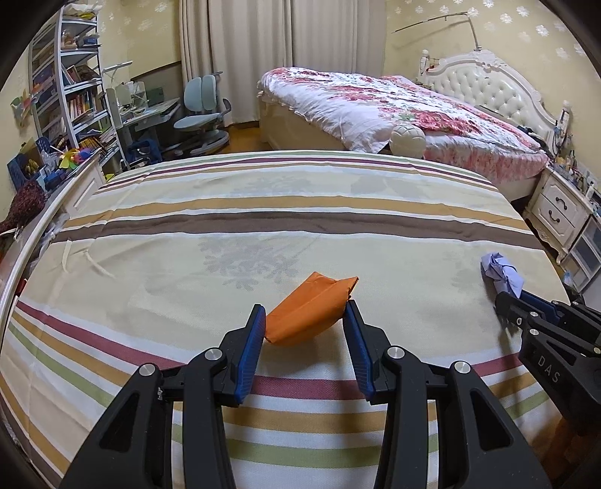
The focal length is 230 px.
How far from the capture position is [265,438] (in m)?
0.09

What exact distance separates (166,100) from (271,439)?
114.25 inches

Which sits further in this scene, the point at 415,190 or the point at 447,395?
the point at 415,190

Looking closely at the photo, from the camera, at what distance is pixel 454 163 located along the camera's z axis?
58.7 cm

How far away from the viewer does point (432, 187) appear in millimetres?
263

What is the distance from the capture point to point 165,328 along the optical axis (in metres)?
0.14

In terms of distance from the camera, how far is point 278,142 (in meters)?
1.59

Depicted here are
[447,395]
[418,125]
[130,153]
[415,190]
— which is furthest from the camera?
[130,153]

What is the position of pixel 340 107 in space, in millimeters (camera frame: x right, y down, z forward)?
(117, -464, 626)

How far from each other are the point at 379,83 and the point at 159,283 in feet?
7.39

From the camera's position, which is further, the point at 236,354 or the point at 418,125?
the point at 418,125

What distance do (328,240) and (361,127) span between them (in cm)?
47.5

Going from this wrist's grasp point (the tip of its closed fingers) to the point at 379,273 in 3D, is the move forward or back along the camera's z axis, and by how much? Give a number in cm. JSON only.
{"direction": "forward", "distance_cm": 3.8}

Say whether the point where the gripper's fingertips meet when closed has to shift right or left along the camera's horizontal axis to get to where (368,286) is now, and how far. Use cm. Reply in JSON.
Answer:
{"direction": "right", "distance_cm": 4.7}

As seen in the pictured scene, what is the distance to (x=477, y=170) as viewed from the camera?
0.65 m

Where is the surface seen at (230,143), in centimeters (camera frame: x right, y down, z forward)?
(-73.5, -110.5, 205.1)

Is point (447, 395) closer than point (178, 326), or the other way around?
point (447, 395)

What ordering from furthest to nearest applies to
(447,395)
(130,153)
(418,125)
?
(130,153), (418,125), (447,395)

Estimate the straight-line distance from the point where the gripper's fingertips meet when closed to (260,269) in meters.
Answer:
0.06

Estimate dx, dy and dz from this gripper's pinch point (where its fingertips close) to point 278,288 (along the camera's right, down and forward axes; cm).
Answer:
(-1.7, -1.0, 3.1)

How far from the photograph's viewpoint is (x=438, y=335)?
0.13 meters

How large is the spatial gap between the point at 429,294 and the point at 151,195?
0.34 meters

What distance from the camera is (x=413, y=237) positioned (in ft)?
0.64

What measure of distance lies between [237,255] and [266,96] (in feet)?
5.65

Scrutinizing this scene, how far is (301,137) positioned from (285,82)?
54.9 cm

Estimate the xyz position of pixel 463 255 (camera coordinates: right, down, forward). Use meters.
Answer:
(0.150, 0.002, 0.179)

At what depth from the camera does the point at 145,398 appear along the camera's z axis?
0.05m
